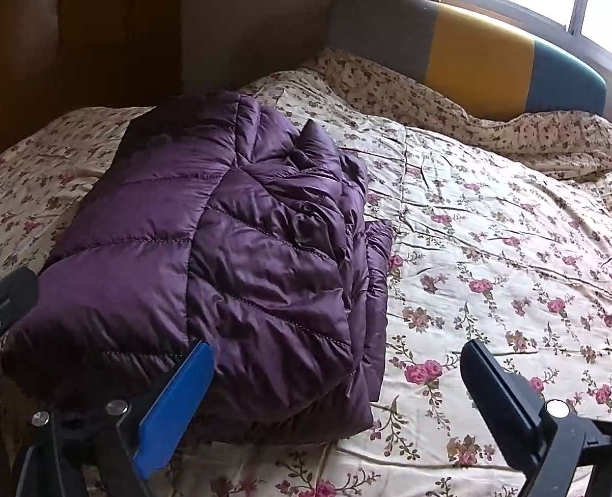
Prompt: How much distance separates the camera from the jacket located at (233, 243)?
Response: 15.5 cm

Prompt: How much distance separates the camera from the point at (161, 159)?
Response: 20.9 cm

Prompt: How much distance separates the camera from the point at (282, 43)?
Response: 126.6 cm

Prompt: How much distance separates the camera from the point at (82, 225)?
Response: 15.5 cm

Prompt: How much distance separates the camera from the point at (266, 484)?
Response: 14.1 cm

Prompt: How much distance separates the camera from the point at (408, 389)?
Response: 19.3 cm

